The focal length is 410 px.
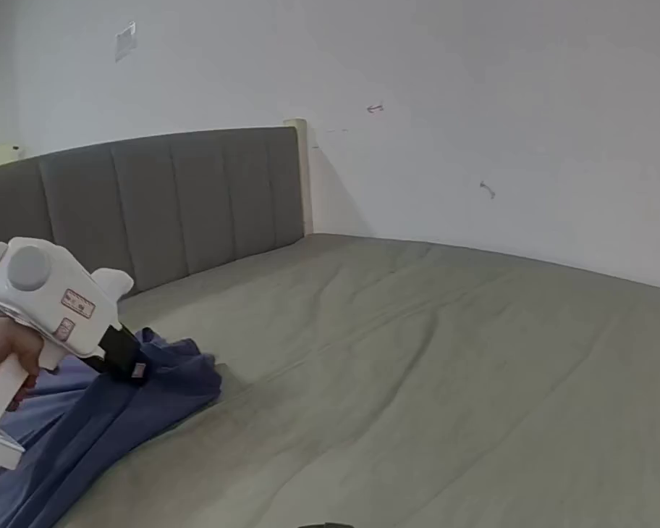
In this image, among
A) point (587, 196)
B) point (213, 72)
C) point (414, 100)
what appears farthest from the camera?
point (213, 72)

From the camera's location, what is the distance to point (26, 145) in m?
3.01

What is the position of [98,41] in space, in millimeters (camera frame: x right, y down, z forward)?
(-1276, -1352, 1949)

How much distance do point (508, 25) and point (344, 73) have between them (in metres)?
0.51

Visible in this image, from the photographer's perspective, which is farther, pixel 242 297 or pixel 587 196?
pixel 587 196

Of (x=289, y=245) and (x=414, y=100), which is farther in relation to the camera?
(x=289, y=245)

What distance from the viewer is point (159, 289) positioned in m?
0.91

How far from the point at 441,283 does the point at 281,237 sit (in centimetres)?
61.4

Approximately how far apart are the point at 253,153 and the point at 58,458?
38.48 inches

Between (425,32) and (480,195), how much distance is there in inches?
18.94

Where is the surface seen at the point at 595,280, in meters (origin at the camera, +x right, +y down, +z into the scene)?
(0.607, 0.008, 0.824)

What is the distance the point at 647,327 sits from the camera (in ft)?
1.92

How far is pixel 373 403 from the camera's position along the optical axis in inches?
16.63

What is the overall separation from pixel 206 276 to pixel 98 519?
0.75m

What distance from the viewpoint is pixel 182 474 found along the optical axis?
0.32 metres

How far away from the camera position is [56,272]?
30.4 cm

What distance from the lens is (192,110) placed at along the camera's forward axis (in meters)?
1.63

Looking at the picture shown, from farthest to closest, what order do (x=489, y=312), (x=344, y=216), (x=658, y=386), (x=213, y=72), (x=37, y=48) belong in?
(x=37, y=48) → (x=213, y=72) → (x=344, y=216) → (x=489, y=312) → (x=658, y=386)

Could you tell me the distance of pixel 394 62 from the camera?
1112 millimetres

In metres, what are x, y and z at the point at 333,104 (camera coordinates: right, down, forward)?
(0.014, -0.508, 1.263)

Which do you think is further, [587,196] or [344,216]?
[344,216]

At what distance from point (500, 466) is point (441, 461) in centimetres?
5.5

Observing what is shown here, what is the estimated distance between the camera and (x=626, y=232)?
33.31 inches
